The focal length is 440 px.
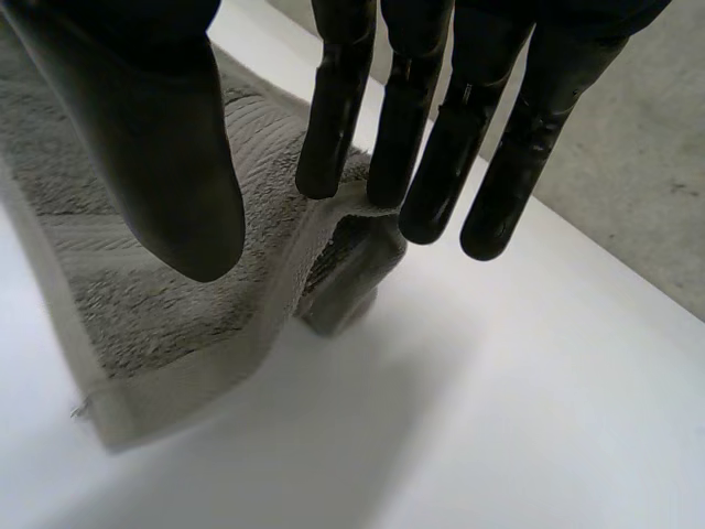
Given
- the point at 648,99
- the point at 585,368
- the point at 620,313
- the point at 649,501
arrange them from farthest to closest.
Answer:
1. the point at 648,99
2. the point at 620,313
3. the point at 585,368
4. the point at 649,501

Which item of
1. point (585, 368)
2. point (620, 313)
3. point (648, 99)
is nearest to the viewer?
point (585, 368)

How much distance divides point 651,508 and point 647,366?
0.14 m

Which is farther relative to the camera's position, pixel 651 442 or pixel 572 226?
pixel 572 226

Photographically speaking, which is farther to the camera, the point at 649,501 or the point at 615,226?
the point at 615,226

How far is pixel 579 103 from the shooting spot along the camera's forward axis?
0.55 metres

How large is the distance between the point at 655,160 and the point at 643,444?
40.3 cm

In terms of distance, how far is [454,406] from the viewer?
213 millimetres

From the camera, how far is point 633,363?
318mm

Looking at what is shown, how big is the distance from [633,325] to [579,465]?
0.22 metres

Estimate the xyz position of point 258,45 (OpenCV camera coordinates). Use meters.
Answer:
(-0.114, -0.272, 0.546)

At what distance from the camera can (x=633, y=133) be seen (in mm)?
521

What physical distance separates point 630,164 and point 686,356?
25.5cm

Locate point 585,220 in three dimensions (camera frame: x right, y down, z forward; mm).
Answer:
(315, -53, 573)

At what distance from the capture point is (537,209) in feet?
1.81

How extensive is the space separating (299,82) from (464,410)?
0.42 metres

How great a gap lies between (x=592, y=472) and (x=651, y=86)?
48.0cm

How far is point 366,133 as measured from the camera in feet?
1.57

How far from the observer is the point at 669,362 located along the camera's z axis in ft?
1.16

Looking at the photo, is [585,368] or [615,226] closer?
[585,368]

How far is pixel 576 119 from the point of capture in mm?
552

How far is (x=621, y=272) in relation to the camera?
1.684 ft

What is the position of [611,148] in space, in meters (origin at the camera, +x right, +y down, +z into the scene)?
(0.329, -0.141, 0.538)
